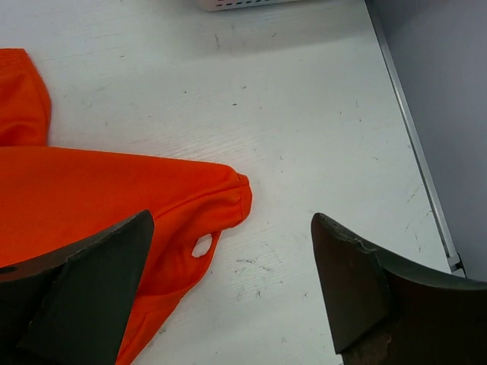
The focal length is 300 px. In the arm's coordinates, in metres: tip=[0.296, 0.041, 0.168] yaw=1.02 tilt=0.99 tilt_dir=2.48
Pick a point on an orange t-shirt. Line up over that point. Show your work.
Orange t-shirt: at (63, 194)
Going straight down, the gripper lands at: (214, 217)
Error right in the image ≈ -0.126 m
Error up in the image ≈ 0.019 m
Image right, in the arm's axes = (cos(yaw), sin(yaw)) = (cos(1.02), sin(1.02)) = (0.523, 0.852)
Image up, in the arm's axes = (-sin(yaw), cos(yaw)) = (-0.852, 0.523)
Move = error right · image right + error up · image up = -0.126 · (0.523, 0.852) + 0.019 · (-0.852, 0.523) = (-0.082, -0.097) m
Goal = tip + move = (0.296, 0.041) + (-0.082, -0.097) = (0.214, -0.056) m
Distance to move = √((-0.082)² + (-0.097)²) = 0.127 m
Lined up already (within 0.02 m)? 0.127 ≥ 0.02, so no
